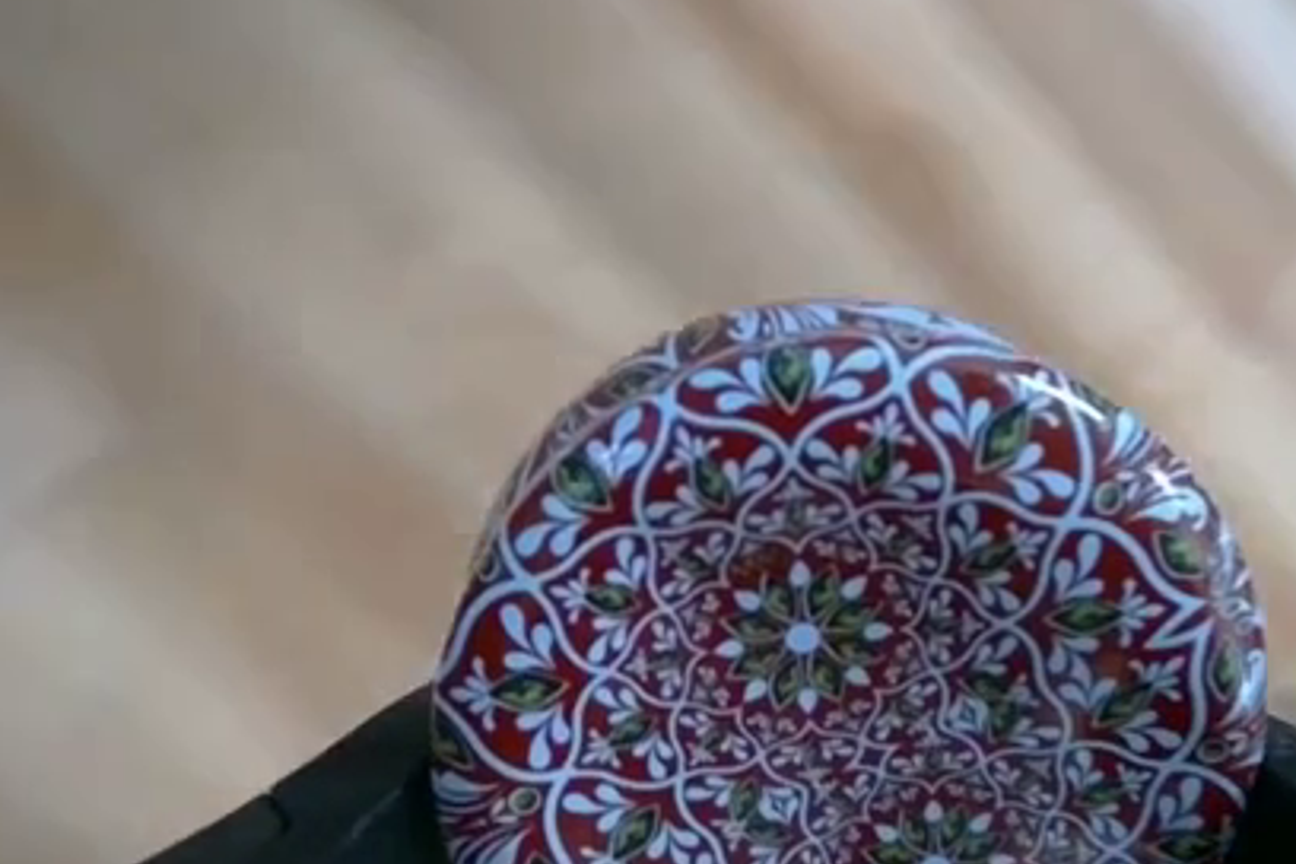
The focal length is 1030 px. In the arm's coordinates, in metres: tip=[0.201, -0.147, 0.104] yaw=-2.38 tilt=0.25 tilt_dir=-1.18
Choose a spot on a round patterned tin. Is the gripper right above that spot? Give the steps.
Round patterned tin: at (852, 678)
Going straight down, the gripper lands at: (831, 700)
Offset right in the picture: about -0.005 m (as if seen from straight overhead; perspective puts the point's pixel right of the landing spot)
Offset up in the picture: about 0.011 m
Picture right, in the arm's axes = (cos(yaw), sin(yaw)) = (cos(-2.38), sin(-2.38)) = (-0.724, -0.690)
Picture up, in the arm's axes = (-sin(yaw), cos(yaw)) = (0.690, -0.724)
Move = offset right * picture right + offset up * picture up = -0.005 * (-0.724, -0.690) + 0.011 * (0.690, -0.724) = (0.011, -0.005) m
Target = tip + move = (0.201, -0.147) + (0.011, -0.005) = (0.212, -0.152) m
Length of the move = sqrt(0.011^2 + (-0.005)^2) = 0.012 m
Lined up (within 0.02 m)? 0.012 < 0.02, so yes
